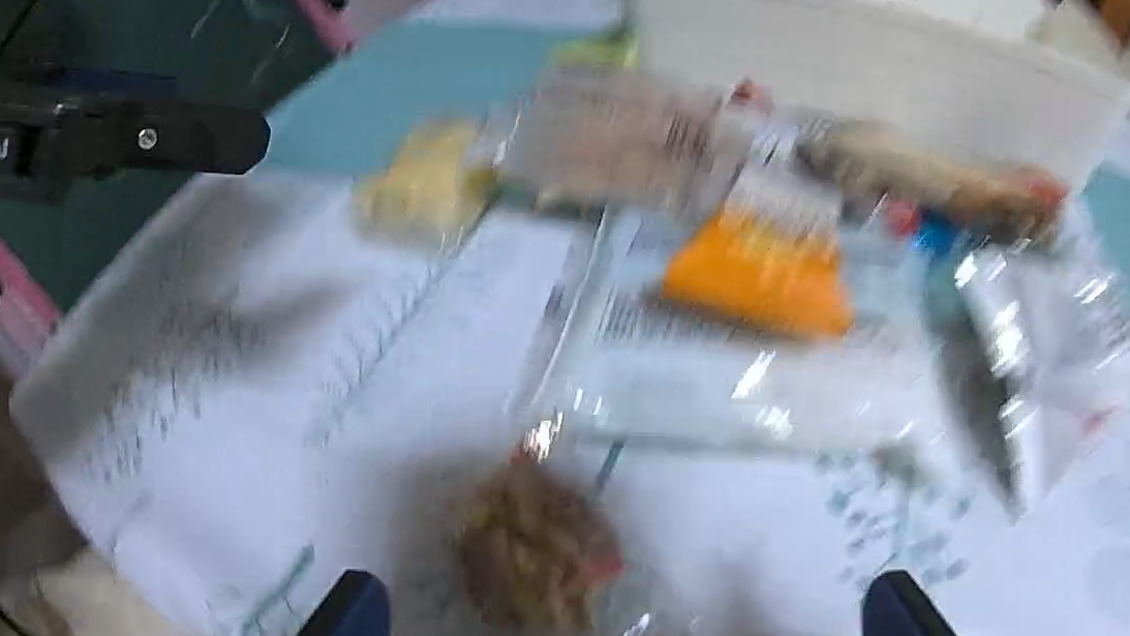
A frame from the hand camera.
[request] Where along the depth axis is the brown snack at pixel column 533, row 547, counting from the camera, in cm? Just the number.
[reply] 16.9
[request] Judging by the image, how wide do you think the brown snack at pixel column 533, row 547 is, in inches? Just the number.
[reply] 1.7
